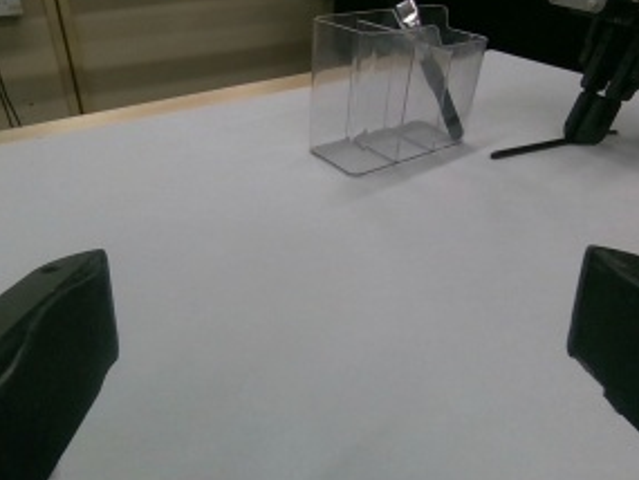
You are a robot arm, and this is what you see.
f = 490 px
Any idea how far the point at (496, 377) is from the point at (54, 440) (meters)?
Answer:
Approximately 0.185 meters
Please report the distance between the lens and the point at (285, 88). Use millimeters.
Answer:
Approximately 586 millimeters
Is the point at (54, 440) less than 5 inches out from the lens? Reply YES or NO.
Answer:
YES
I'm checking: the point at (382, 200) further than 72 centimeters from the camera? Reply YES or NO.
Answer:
NO
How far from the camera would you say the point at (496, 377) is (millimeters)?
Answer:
Approximately 212 millimeters
